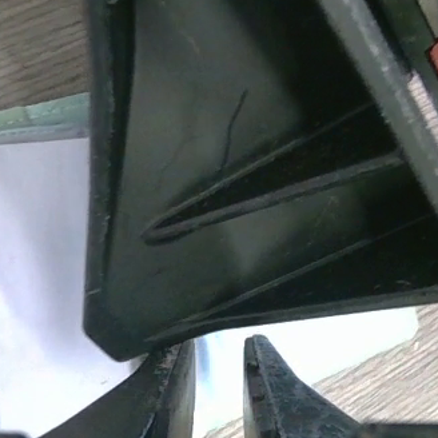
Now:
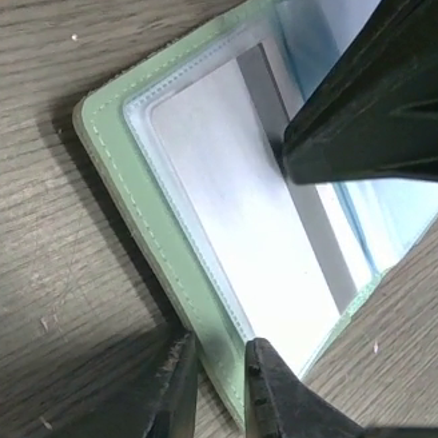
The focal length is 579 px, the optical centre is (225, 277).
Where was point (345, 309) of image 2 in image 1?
hidden
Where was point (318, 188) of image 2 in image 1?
hidden
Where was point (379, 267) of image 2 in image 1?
hidden
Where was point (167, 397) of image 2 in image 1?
on the gripper
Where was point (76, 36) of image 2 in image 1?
out of view
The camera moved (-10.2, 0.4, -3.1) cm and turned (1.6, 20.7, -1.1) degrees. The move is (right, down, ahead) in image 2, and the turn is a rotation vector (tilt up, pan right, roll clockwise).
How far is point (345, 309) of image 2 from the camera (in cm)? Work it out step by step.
Match in image 1: hidden, so can't triangulate
Depth ≈ 18.7 cm
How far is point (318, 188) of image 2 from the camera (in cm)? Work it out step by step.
Match in image 1: hidden, so can't triangulate
Depth ≈ 17.4 cm
